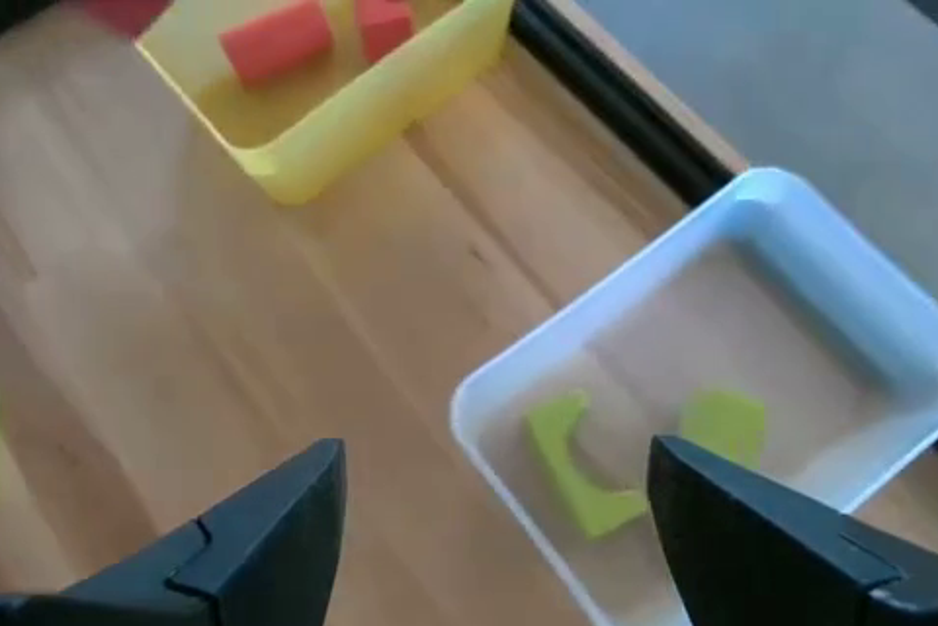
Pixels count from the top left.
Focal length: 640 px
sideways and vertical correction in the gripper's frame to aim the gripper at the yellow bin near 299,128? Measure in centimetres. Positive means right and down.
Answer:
-8.0, -5.1
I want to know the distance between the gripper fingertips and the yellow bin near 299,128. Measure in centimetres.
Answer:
24.7
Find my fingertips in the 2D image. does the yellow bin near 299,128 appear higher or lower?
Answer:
higher
